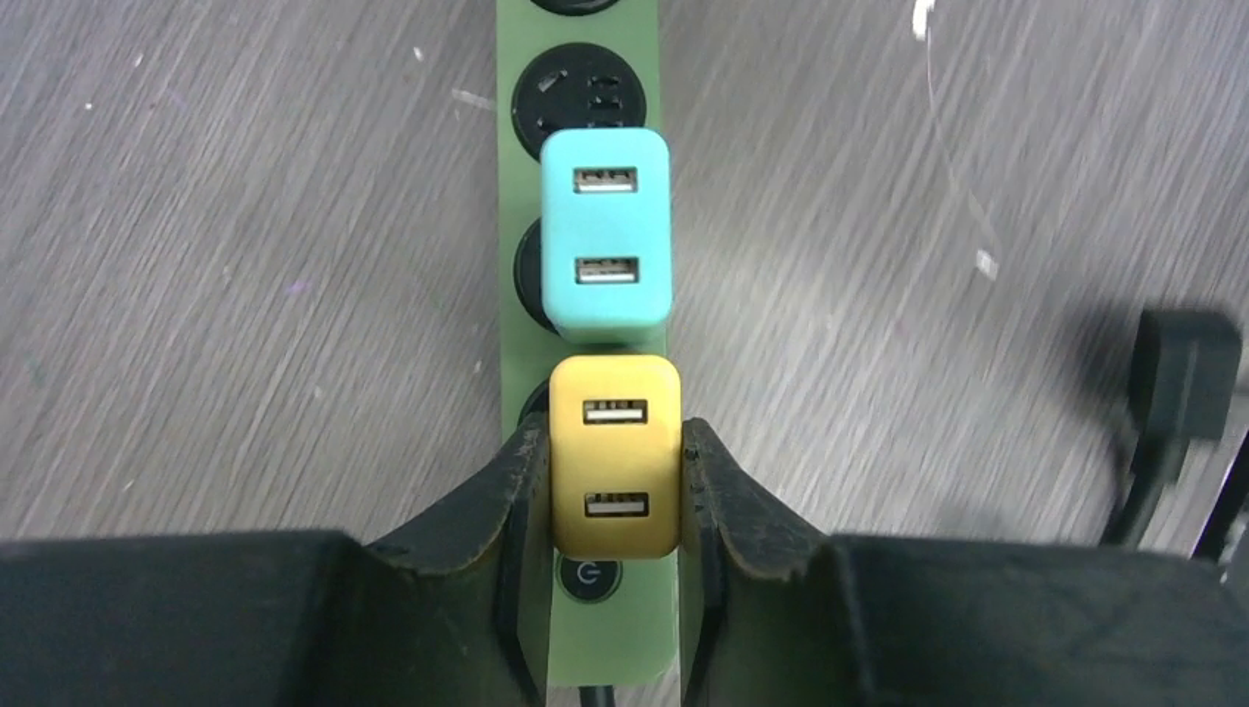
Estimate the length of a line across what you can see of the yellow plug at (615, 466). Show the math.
True span ~ 3.9 cm
Endpoints: (615, 355), (615, 558)
Span in pixels = 558 - 355 = 203 px
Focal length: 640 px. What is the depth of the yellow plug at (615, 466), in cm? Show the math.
Depth = focal length * true span / span in pixels = 640 * 3.9 / 203 = 12.3 cm
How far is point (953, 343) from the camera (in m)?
0.20
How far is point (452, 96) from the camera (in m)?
0.20
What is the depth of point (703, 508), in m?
0.09
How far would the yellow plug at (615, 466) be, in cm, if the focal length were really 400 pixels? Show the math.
Depth = focal length * true span / span in pixels = 400 * 3.9 / 203 = 7.7 cm
